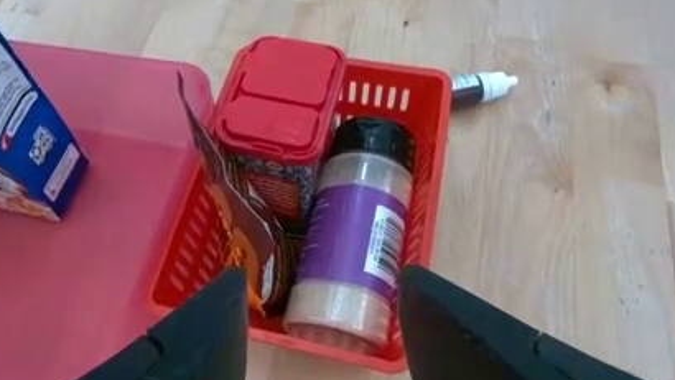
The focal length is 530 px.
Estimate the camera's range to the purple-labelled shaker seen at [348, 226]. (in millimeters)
The depth is 245 mm.
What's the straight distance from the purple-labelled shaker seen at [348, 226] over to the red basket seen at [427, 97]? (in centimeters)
Roughly 8.5 cm.
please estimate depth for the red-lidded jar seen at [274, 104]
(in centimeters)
23.2 cm or so.
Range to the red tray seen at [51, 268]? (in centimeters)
It's 28.0 cm away.
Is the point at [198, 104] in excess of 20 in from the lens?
no
